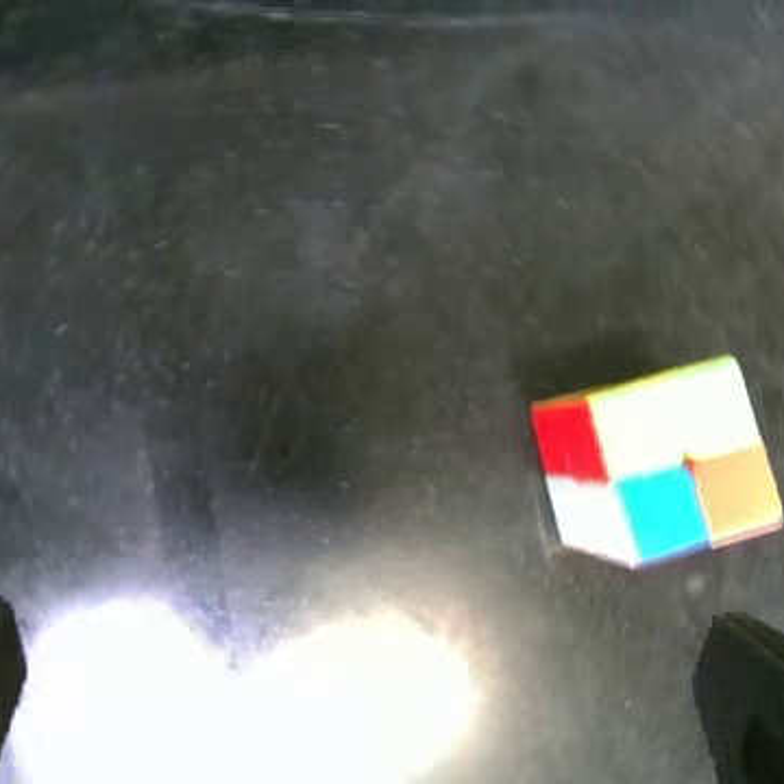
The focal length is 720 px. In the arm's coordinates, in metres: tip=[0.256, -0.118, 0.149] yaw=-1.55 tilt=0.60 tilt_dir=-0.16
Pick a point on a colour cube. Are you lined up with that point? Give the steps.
Colour cube: at (656, 467)
Where the gripper would land if lowered straight down: (312, 524)
Error right in the image ~ 0.097 m
Error up in the image ~ 0.023 m
Image right, in the arm's axes = (cos(yaw), sin(yaw)) = (cos(-1.55), sin(-1.55)) = (0.021, -1.000)
Image up, in the arm's axes = (-sin(yaw), cos(yaw)) = (1.000, 0.021)
Move = error right * image right + error up * image up = 0.097 * (0.021, -1.000) + 0.023 * (1.000, 0.021) = (0.025, -0.097) m
New position = tip + move = (0.256, -0.118) + (0.025, -0.097) = (0.281, -0.215) m
Distance to move = sqrt(0.025**2 + (-0.097)**2) = 0.100 m
Lined up (within 0.02 m)? 0.100 >= 0.02, so no
